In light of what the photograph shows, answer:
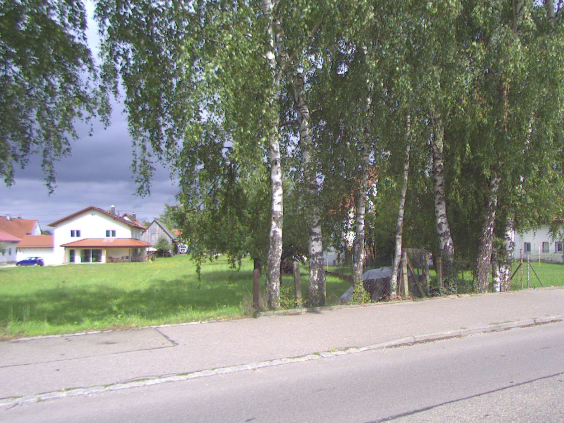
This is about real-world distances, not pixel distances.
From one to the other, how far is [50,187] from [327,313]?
249 inches

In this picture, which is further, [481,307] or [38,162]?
[38,162]

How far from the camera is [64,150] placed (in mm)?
7795

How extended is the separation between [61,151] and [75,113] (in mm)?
670

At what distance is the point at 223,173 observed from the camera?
13720mm

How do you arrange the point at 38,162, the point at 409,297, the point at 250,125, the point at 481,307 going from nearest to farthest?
the point at 250,125
the point at 481,307
the point at 38,162
the point at 409,297

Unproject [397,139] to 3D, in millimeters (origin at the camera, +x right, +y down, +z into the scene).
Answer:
(2462, -1455, 9386)

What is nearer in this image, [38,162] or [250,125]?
[250,125]

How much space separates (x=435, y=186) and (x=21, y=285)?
2332 cm

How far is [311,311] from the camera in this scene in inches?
341

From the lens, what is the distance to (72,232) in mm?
71438

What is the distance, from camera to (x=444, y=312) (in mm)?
8282

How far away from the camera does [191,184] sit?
14221mm

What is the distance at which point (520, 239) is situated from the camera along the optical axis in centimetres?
4261

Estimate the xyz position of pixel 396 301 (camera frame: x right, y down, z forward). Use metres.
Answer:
(2.51, 1.90, 9.56)

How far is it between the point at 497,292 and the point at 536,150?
3767 millimetres

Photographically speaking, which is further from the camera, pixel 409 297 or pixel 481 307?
pixel 409 297

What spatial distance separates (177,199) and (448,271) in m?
7.74

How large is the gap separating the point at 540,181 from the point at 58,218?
7241 centimetres

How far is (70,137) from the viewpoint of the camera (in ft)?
24.6

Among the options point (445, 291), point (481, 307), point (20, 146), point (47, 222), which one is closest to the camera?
point (20, 146)

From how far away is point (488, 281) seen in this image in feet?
40.1

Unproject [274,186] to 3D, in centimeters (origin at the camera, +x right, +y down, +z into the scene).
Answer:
(-15, -46, 871)
